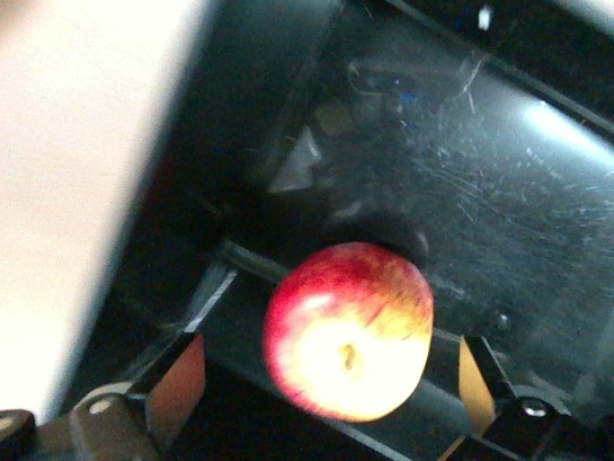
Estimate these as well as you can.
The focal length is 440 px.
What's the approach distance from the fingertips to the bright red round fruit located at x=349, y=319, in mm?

6 millimetres

